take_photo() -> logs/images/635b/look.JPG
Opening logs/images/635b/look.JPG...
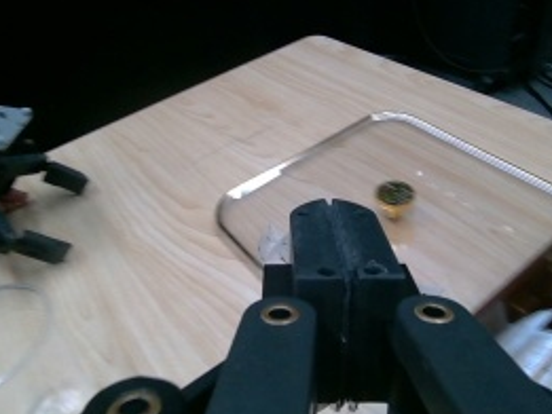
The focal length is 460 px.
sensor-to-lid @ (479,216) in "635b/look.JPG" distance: 15.2 inches
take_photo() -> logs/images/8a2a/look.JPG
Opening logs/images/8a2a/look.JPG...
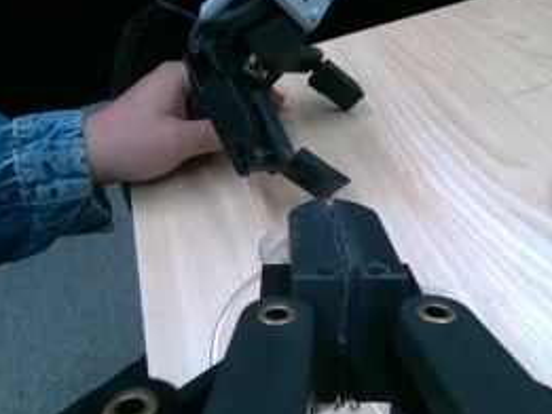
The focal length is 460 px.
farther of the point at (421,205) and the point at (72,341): The point at (72,341)
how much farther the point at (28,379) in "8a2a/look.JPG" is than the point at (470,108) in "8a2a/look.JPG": 25.2 inches
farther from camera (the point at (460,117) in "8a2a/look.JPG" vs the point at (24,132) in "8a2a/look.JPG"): The point at (460,117) in "8a2a/look.JPG"
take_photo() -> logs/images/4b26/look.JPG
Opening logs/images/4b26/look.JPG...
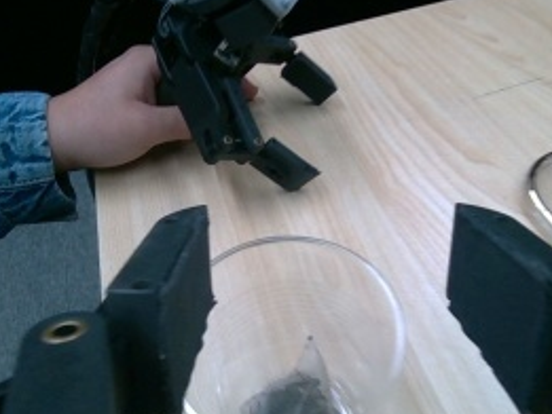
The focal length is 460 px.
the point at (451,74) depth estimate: 14.6 inches
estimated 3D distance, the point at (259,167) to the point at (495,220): 8.0 inches
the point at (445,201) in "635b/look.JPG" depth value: 15.9 inches
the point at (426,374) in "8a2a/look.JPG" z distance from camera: 2.4 inches
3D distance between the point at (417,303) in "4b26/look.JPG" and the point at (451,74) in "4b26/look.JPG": 8.6 inches
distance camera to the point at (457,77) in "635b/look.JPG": 66.2 inches
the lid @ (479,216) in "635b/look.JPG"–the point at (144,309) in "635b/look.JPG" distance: 11.2 inches
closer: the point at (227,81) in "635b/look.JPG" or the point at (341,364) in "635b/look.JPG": The point at (341,364) in "635b/look.JPG"
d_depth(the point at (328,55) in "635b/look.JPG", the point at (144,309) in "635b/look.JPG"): 11.3 inches
